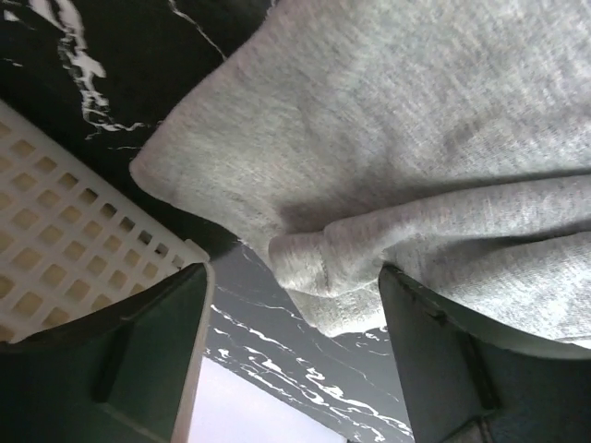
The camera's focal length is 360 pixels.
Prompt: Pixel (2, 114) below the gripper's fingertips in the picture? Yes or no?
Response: No

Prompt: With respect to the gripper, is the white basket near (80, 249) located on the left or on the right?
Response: left

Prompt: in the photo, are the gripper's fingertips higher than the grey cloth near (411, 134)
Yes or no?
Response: No

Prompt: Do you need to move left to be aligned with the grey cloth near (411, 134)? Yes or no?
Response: No

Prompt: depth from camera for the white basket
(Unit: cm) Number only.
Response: 14.7

